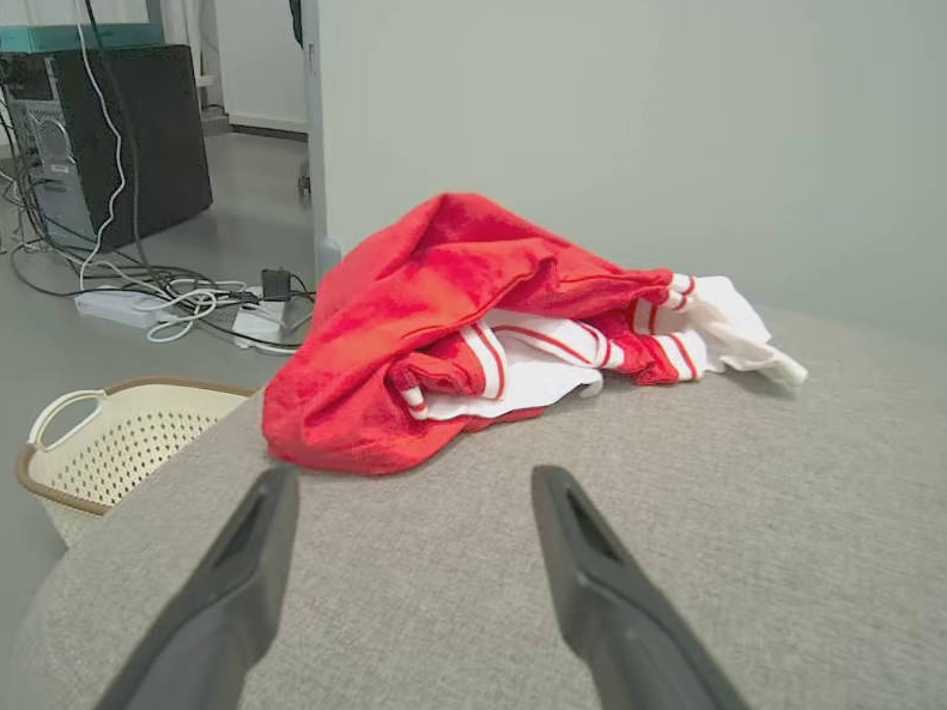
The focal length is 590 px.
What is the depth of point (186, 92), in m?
1.401
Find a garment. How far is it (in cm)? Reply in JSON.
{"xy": [479, 321], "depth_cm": 30.1}
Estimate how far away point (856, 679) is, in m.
0.188
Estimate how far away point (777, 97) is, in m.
0.603
